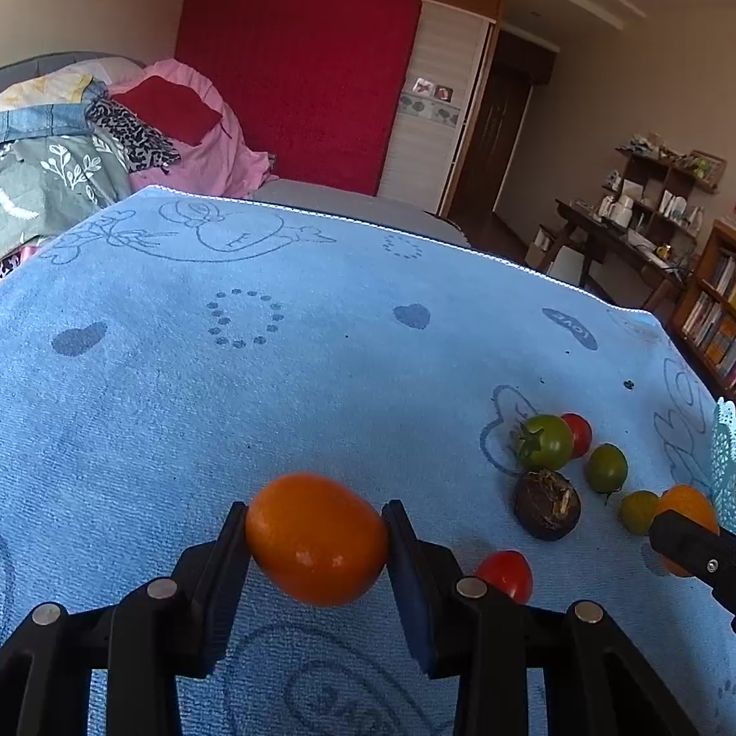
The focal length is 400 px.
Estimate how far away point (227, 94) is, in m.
2.247
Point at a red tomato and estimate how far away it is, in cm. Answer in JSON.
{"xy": [503, 569], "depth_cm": 13.7}
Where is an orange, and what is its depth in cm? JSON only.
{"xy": [315, 536], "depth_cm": 9.7}
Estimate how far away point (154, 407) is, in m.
0.184
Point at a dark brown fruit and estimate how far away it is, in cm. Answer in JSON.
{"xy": [547, 504], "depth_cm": 16.5}
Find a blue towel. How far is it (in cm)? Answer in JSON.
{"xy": [188, 351], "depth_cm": 21.9}
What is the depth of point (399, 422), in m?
0.212
